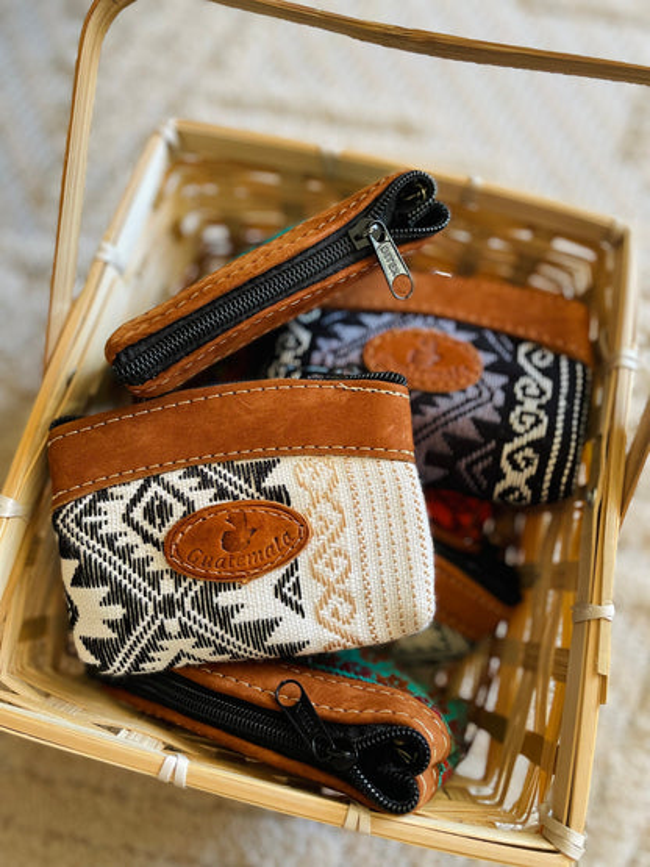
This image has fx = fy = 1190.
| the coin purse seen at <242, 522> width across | 12 centimeters. |
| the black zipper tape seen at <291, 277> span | 12 centimeters. |
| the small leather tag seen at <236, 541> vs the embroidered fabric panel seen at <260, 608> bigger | The embroidered fabric panel. |
